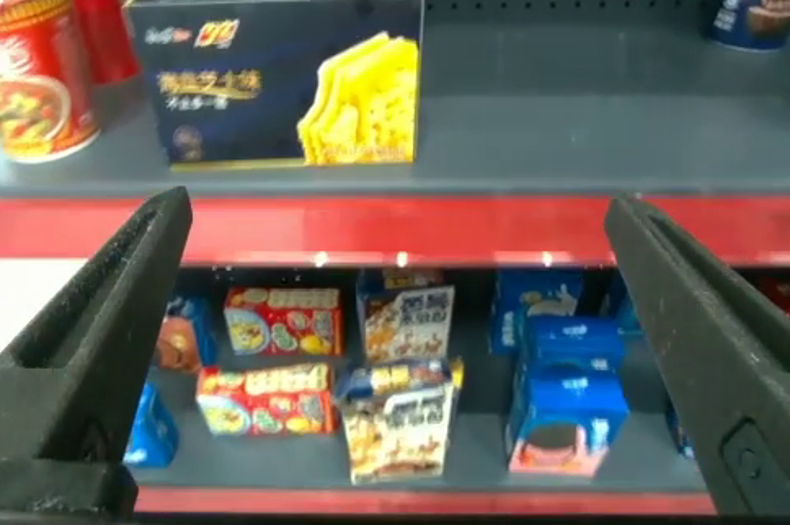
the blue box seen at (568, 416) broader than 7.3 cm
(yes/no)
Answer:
Yes.
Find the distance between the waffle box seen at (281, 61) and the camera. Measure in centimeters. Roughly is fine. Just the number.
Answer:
30
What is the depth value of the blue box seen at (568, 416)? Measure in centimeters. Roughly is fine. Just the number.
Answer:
52
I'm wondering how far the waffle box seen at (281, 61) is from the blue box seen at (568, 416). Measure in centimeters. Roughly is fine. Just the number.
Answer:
44
